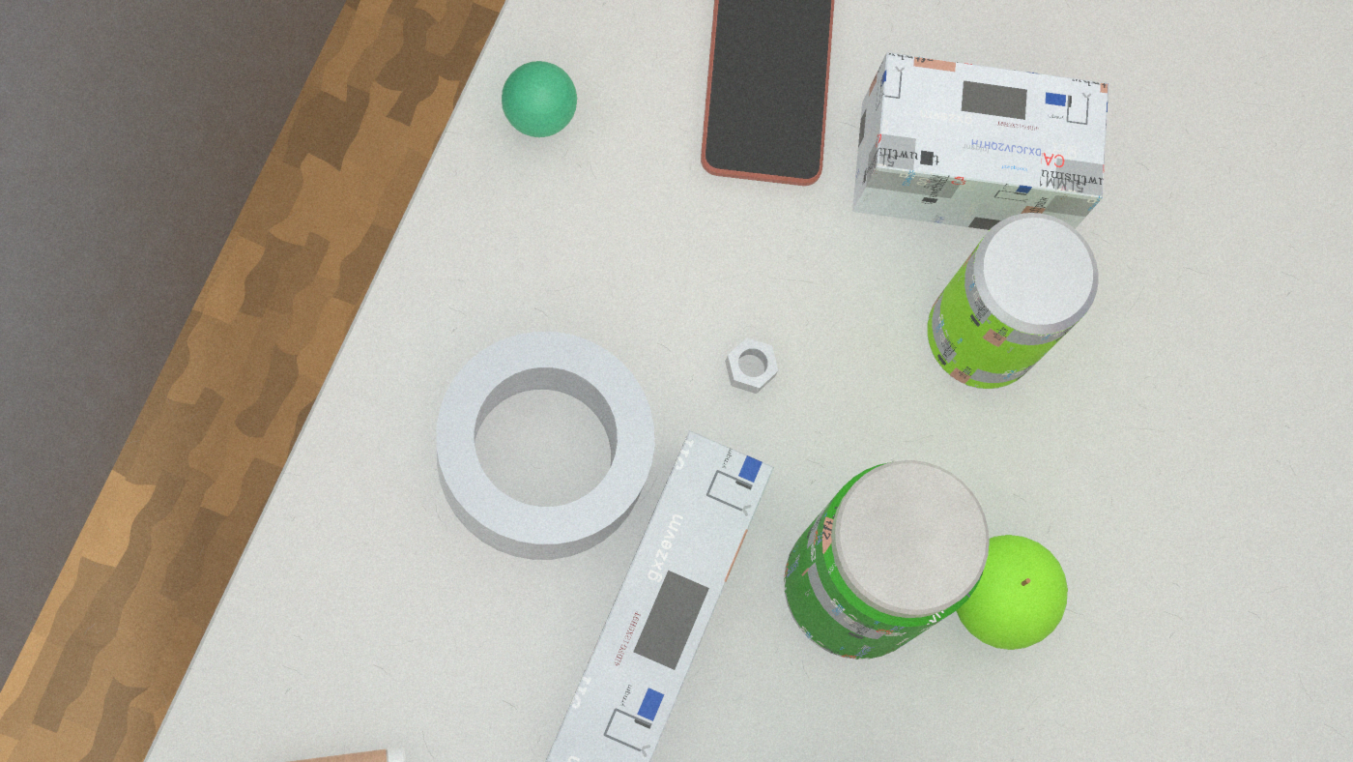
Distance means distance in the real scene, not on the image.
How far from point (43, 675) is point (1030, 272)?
112.7cm

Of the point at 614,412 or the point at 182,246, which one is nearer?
the point at 614,412

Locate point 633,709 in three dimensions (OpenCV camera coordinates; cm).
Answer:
(-2.2, 17.0, 110.9)

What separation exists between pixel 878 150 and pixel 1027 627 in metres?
0.269

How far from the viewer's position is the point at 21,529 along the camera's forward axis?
173.7cm

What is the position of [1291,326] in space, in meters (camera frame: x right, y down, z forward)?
(0.358, -0.032, 1.247)

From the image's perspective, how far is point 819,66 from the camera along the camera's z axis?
4.098 ft

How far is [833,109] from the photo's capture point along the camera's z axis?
125.2 cm

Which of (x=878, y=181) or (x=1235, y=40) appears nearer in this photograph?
(x=878, y=181)

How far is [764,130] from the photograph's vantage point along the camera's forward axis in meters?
1.236

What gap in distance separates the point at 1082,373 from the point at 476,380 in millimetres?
349

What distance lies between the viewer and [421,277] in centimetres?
120.1

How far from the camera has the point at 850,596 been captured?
3.423 feet

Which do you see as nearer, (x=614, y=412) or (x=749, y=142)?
(x=614, y=412)

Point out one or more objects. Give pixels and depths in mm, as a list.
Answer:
- can [1012, 300]: 1103 mm
- ball [539, 99]: 1191 mm

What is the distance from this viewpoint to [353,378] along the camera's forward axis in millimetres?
1183

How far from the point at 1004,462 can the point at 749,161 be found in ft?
0.737

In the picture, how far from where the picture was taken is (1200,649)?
1193 millimetres
